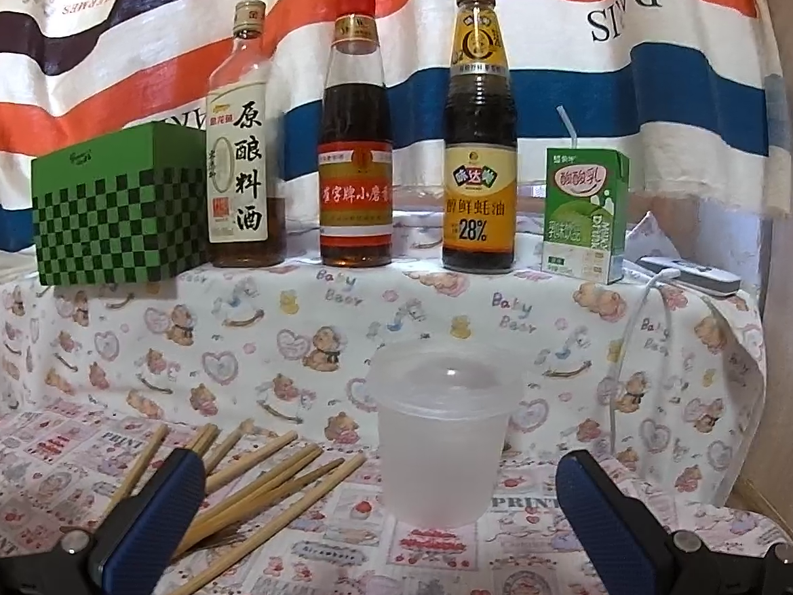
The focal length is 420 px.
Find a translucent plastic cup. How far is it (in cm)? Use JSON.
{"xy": [439, 437], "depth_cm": 21.7}
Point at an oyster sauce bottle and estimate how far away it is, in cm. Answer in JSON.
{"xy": [480, 159], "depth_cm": 28.0}
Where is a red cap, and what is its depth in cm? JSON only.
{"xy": [357, 1], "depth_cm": 27.1}
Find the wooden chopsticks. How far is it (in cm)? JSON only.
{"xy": [249, 484], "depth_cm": 27.7}
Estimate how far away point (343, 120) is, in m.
0.30
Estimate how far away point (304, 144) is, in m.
0.34
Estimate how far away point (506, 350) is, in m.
0.29
